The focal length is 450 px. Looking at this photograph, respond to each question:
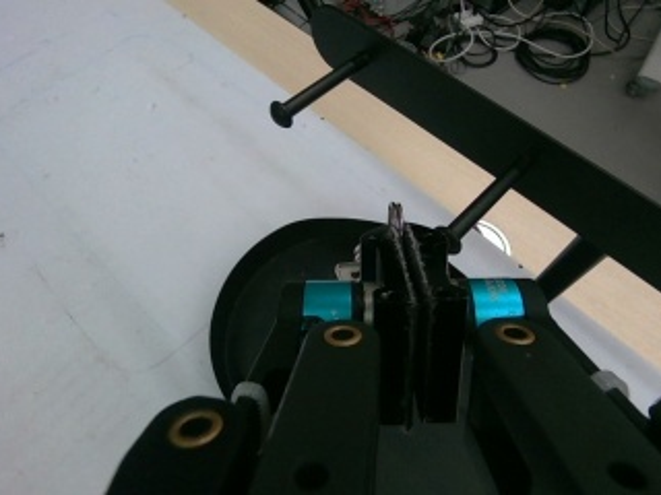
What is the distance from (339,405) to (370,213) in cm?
28.6

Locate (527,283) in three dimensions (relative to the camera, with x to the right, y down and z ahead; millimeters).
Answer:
(39, 7, 88)

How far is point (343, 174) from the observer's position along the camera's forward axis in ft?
1.17

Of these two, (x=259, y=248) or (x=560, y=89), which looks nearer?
(x=259, y=248)

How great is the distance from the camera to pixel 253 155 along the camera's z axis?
1.213ft

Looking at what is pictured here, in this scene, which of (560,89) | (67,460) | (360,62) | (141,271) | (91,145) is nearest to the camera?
(360,62)

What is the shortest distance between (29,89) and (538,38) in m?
1.50

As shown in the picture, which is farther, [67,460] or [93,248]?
[93,248]

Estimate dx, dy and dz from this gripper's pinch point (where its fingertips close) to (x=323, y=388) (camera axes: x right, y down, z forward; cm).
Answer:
(-1.5, 1.3, -5.2)

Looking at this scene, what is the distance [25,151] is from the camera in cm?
38.5

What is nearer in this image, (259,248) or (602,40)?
(259,248)

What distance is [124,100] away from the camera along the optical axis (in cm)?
40.7

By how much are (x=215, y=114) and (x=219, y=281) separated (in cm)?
15.9

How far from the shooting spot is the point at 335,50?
16.4 cm

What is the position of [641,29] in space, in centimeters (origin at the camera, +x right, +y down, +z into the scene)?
(106.2, -74.5, 147.0)

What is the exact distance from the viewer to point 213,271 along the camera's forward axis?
323 mm

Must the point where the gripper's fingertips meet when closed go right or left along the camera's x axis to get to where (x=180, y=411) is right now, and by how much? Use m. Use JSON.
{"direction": "left", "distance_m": 0.034}

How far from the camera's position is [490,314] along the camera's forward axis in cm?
8.3

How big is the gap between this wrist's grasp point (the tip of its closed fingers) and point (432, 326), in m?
0.03

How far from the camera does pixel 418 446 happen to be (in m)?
0.26

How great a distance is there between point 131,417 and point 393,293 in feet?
0.84

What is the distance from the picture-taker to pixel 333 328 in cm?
7.3

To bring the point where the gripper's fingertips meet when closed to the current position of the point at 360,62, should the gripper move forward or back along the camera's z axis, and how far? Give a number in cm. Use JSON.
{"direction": "forward", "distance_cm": 4.3}

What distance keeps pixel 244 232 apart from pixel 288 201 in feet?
0.13

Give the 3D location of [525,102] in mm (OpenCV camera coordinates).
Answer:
(604, -451, 1355)

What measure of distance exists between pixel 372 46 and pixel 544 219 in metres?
0.25

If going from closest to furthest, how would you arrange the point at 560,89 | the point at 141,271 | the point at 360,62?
the point at 360,62
the point at 141,271
the point at 560,89
